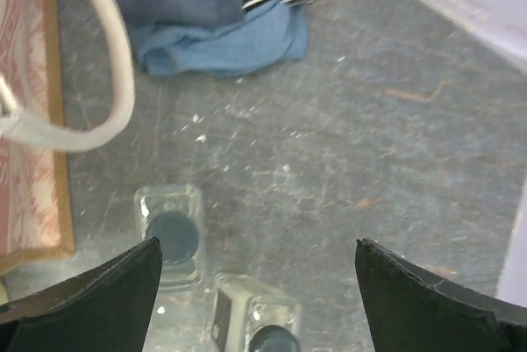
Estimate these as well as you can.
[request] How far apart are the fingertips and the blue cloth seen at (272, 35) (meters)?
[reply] Around 0.331 meters
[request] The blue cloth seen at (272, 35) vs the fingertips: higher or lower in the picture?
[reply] Higher
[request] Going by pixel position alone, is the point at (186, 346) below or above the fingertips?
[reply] Below
